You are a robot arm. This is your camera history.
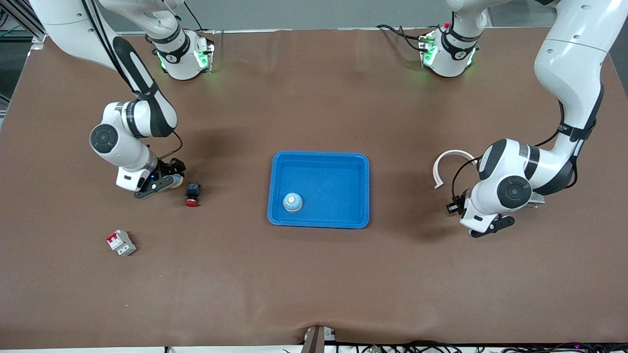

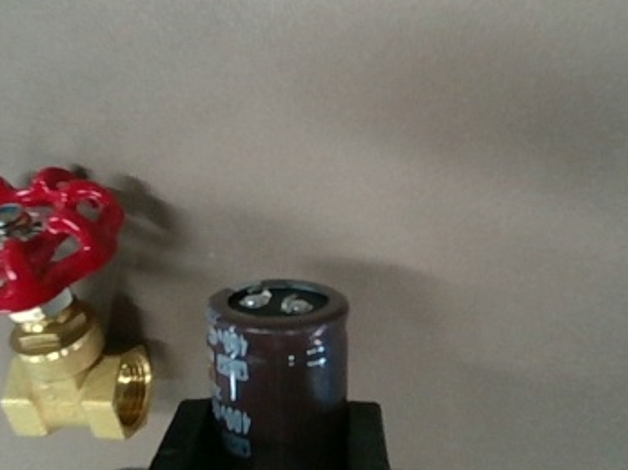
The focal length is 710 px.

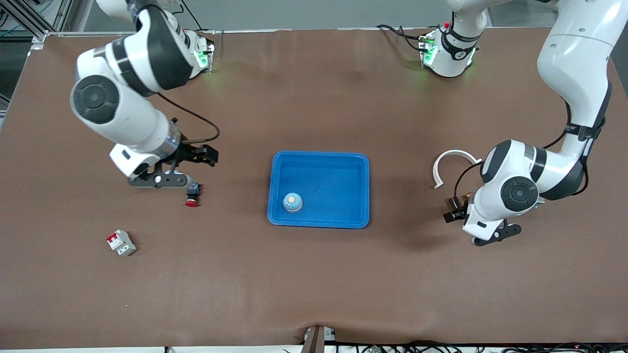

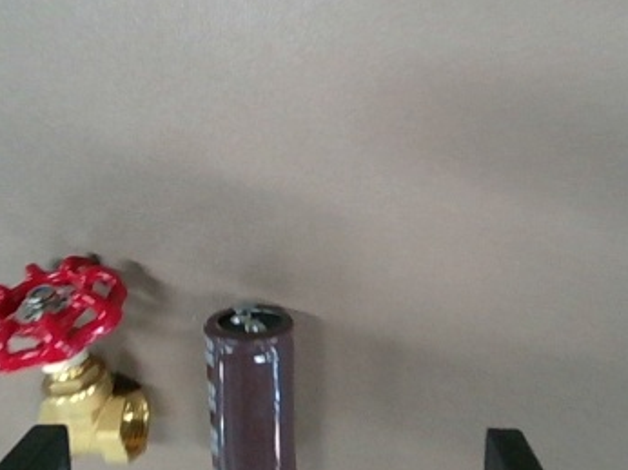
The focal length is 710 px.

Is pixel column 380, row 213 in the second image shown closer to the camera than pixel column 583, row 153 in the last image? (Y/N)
Y
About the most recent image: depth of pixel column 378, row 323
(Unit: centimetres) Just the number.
25
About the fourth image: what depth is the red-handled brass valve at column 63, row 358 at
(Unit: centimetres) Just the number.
22
